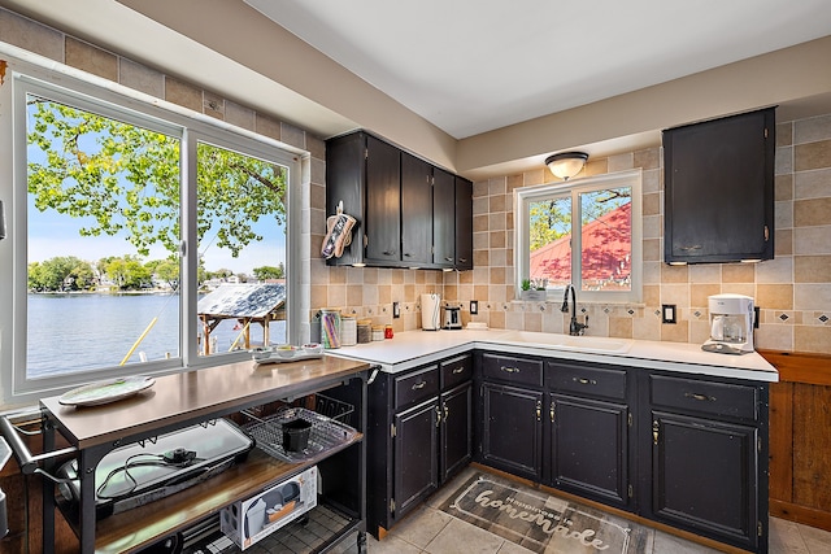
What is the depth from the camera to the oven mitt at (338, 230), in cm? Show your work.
Edge pixels: (342, 201), (327, 259)
Real span parallel to the image plane: about 37.3 cm
Apparent span = sqrt((342 - 327)^2 + (259 - 201)^2) = 60 px
Focal length: about 380 px
Depth = focal length * real span / apparent span = 380 * 37.3 / 60 = 236.2 cm
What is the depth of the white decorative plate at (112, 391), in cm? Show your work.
Edge pixels: (58, 401), (155, 382)
Real span parallel to the image plane: about 34.6 cm
Apparent span = sqrt((155 - 58)^2 + (401 - 382)^2) = 99 px
Depth = focal length * real span / apparent span = 380 * 34.6 / 99 = 132.8 cm
